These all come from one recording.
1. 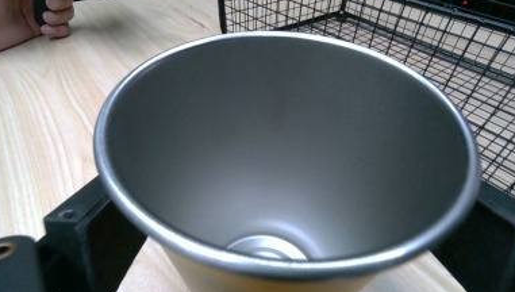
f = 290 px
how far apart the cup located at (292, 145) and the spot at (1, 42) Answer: 375 mm
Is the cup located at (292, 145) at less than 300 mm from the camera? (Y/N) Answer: Y
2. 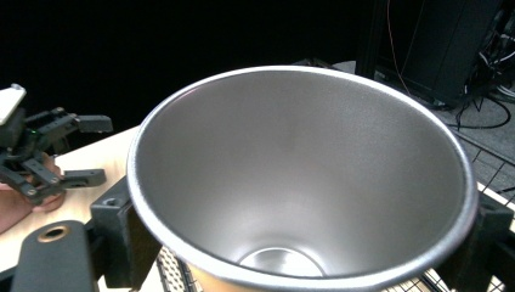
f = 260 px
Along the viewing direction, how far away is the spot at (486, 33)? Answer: 1128 mm
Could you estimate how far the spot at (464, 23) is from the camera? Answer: 1155 mm
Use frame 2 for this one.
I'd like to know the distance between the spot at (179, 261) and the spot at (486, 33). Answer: 1490 mm
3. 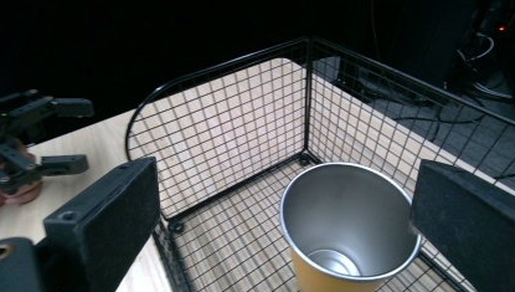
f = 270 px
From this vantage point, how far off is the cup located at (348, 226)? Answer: 237 mm
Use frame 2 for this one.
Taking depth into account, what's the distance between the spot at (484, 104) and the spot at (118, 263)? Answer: 1863 mm
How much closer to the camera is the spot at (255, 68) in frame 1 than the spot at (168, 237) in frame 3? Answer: 198 mm
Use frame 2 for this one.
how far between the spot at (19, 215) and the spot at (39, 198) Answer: 133 mm
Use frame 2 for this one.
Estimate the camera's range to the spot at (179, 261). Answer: 292 mm
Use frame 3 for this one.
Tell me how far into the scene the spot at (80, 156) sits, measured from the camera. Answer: 291 mm
